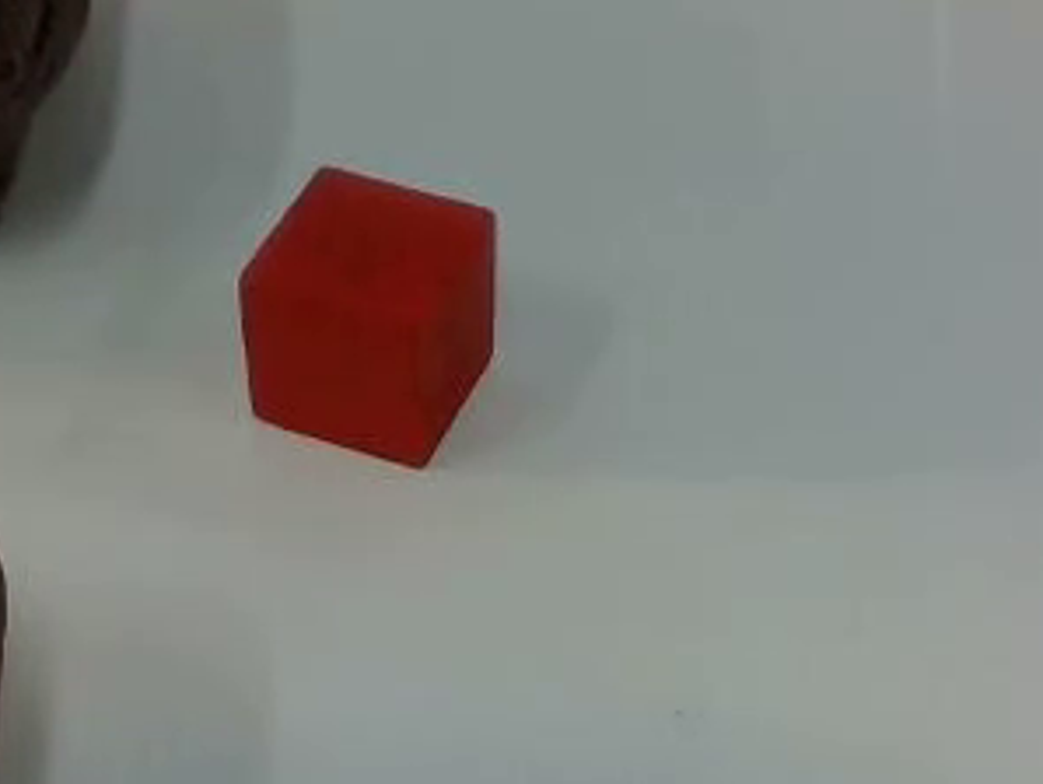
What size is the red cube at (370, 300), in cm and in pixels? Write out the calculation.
Physical size ~ 6.6 cm
Edges: (331, 443), (401, 187)
Apparent size = sqrt((401 - 331)**2 + (443 - 187)**2) = 265 px
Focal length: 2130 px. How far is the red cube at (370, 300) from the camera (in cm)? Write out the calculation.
Depth = focal length * physical size / apparent size = 2130 * 6.6 / 265 = 53.0 cm
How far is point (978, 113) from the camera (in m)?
0.626
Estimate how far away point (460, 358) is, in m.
0.541
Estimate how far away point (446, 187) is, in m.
0.614
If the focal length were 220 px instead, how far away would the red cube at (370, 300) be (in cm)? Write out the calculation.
Depth = focal length * physical size / apparent size = 220 * 6.6 / 265 = 5.5 cm
